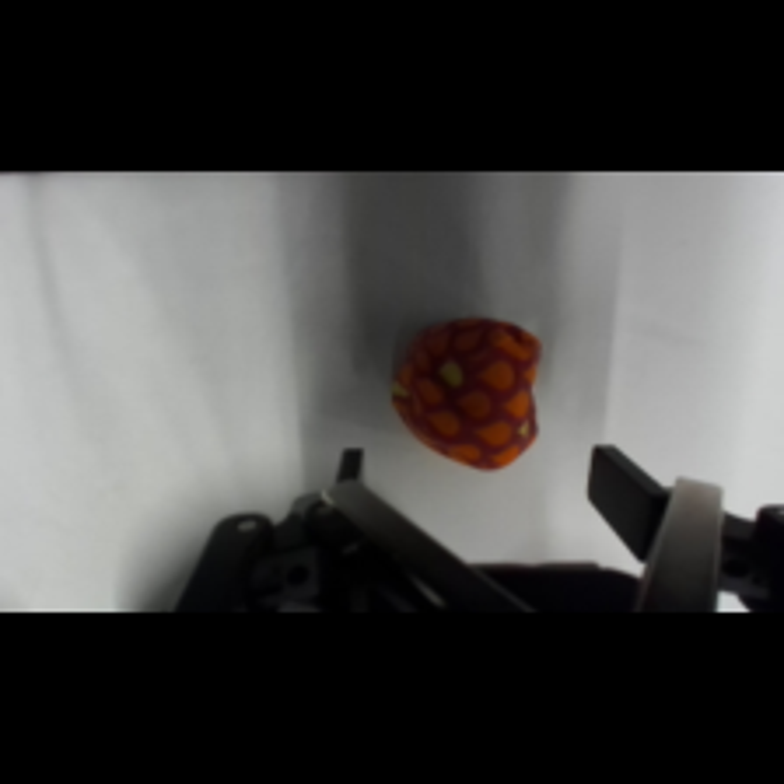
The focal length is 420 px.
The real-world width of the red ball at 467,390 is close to 5.6 cm.
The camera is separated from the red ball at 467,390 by 16.1 cm.
